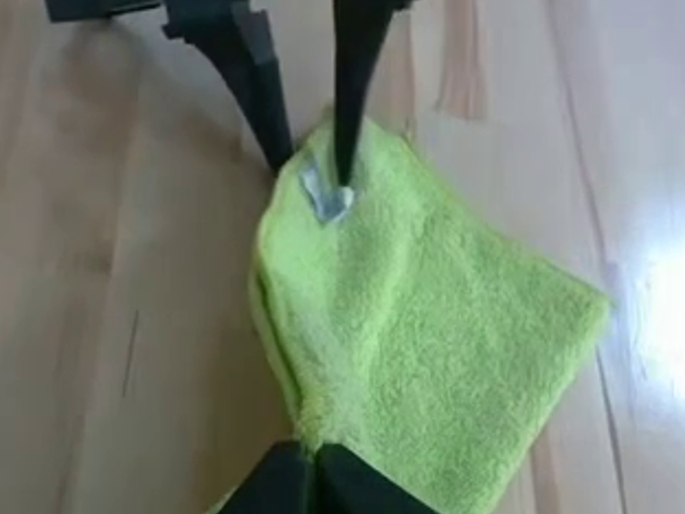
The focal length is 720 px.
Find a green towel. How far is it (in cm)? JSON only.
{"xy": [429, 328], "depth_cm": 29.9}
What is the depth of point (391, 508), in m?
0.082
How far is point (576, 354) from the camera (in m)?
0.320
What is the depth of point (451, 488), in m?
0.271
